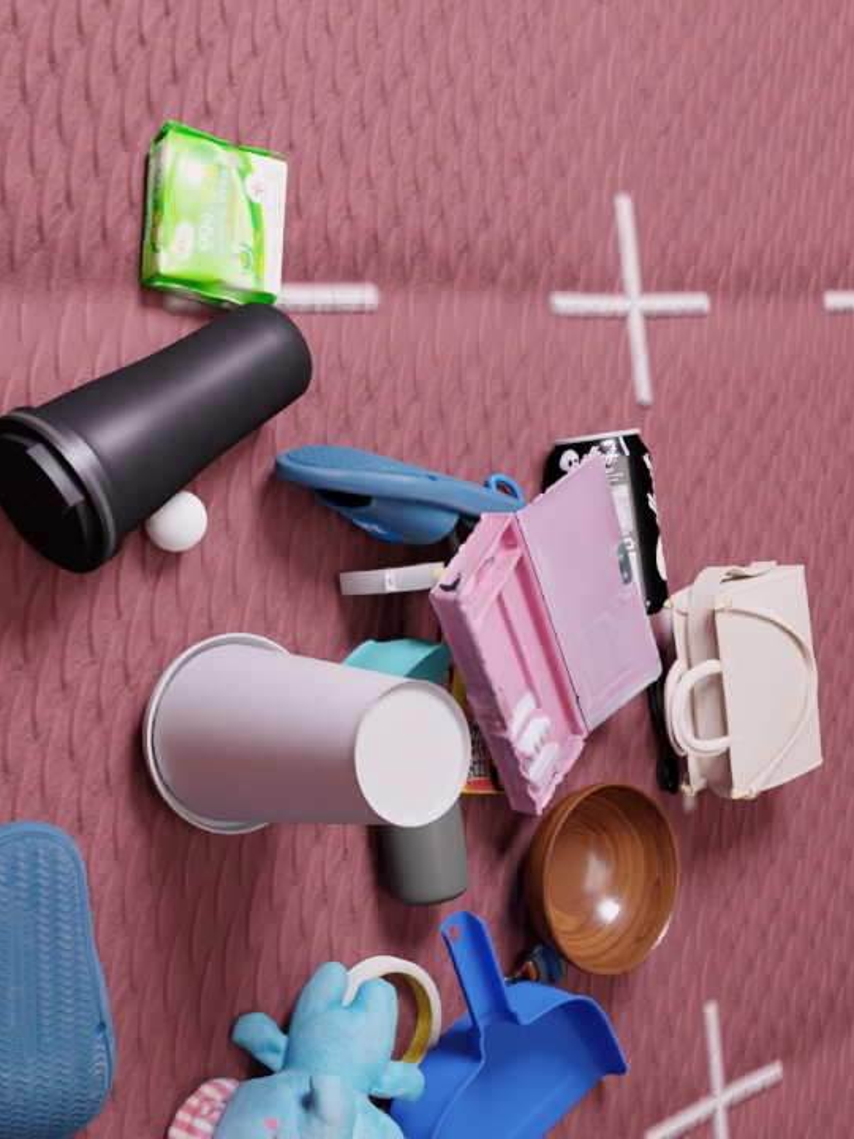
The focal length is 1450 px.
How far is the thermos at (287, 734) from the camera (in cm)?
89.5
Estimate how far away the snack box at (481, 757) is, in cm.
110.5
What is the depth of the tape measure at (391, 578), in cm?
104.0
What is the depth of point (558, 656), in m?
1.04
